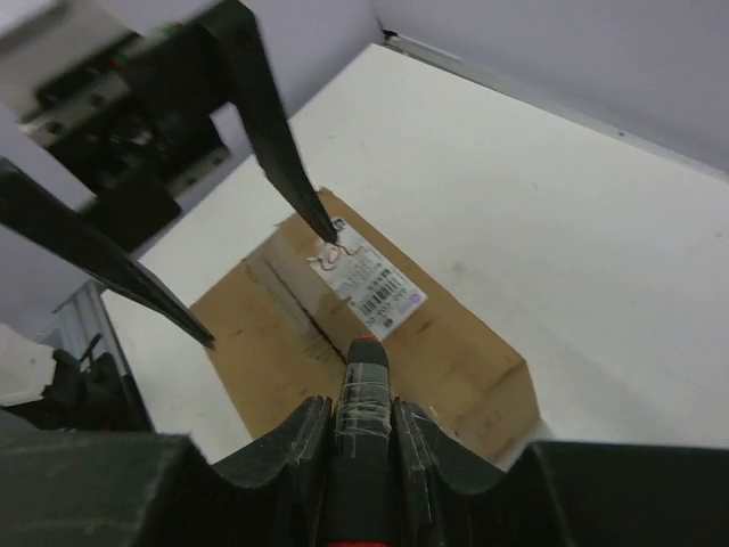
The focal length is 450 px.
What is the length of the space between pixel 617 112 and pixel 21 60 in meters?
0.59

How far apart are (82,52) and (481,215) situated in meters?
0.46

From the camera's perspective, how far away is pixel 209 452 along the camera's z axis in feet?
1.84

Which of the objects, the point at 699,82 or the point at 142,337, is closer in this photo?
the point at 699,82

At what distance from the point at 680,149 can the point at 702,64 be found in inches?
4.13

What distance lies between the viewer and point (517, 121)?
23.86 inches

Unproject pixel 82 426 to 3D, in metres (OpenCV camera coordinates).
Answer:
(-0.389, 0.215, 0.617)

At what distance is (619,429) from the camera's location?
0.40 m

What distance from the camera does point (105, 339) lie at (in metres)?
0.74

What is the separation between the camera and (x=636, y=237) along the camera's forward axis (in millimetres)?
473

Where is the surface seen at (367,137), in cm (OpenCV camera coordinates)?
(0.8, -21.3, 70.9)

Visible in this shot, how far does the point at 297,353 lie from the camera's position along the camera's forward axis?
1.154 ft

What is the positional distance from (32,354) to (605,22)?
75.1 cm

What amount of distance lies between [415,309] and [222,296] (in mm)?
188

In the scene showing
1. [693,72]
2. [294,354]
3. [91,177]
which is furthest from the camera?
[693,72]

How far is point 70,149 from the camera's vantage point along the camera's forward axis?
0.20m

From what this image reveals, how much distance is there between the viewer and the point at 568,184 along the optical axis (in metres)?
0.53

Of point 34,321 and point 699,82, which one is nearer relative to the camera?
point 699,82

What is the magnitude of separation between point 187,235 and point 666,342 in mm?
705

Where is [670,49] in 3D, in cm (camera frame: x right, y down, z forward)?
(30.5, -22.0, 43.9)

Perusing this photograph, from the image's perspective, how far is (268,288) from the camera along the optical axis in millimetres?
395

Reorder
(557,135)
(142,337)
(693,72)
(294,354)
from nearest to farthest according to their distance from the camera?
1. (294,354)
2. (693,72)
3. (557,135)
4. (142,337)

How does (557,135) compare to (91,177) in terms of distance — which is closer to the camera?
(91,177)
